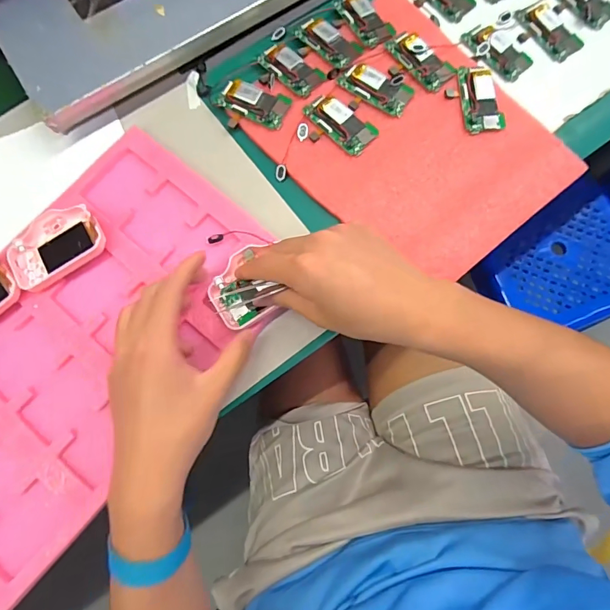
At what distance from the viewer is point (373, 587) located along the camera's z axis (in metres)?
0.40

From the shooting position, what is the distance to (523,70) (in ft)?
1.43

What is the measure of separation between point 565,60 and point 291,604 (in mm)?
627

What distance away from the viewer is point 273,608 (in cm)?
43.9

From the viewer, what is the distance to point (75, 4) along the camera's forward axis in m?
0.41

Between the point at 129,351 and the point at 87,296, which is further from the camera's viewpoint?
the point at 87,296

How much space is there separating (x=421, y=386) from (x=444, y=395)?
1.21 inches

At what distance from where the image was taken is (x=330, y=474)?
19.26 inches

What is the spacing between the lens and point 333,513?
465 millimetres

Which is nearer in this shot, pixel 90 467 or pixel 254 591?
pixel 90 467

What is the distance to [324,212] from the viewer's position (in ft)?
1.32

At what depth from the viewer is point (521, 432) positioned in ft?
1.64

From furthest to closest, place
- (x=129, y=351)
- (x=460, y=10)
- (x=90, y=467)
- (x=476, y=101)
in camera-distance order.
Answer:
1. (x=460, y=10)
2. (x=476, y=101)
3. (x=90, y=467)
4. (x=129, y=351)

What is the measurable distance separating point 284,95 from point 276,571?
1.616ft

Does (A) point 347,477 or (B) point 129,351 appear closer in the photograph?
(B) point 129,351

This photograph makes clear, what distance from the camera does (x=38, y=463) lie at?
1.141 ft

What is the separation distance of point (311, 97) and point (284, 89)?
0.092 feet

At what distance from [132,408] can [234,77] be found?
1.108 ft

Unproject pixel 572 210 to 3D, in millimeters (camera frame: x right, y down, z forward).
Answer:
(452, -159, 716)

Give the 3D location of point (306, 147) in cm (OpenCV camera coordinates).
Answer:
(0.2, -15.4, 41.3)

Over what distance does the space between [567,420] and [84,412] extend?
39.6 cm

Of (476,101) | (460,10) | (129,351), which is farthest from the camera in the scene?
(460,10)

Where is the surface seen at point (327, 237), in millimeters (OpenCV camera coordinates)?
(16, -49, 306)
